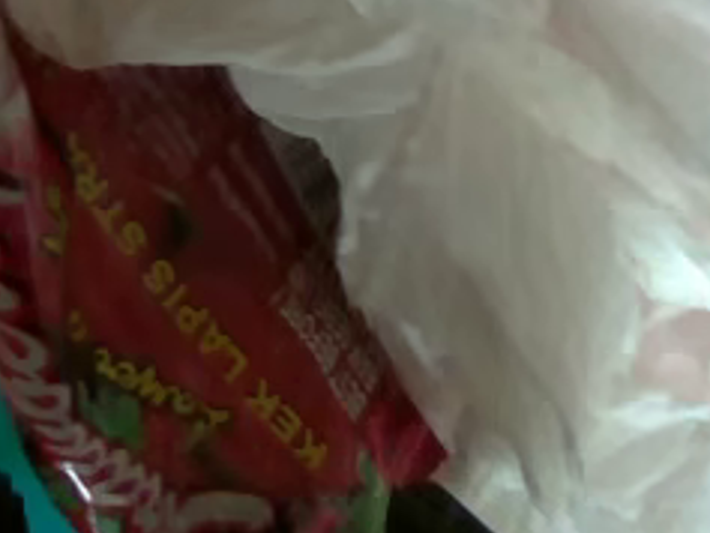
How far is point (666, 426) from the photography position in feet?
0.363

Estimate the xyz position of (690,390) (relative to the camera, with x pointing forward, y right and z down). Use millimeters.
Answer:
(110, 35, 13)

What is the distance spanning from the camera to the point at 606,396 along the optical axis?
10.9 cm

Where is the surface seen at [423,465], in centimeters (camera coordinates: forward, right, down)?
(11.3, 0.7, 2.2)

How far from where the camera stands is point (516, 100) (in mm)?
102

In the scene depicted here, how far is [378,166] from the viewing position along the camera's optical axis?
10.4 centimetres

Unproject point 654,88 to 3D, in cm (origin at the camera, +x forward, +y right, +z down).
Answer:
(10.3, 3.0, -1.8)

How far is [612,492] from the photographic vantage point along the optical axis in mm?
113

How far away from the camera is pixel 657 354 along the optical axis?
0.357ft

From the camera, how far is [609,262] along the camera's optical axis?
10.6 cm

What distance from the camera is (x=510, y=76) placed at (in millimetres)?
102

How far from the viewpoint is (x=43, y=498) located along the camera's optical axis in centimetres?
16.7
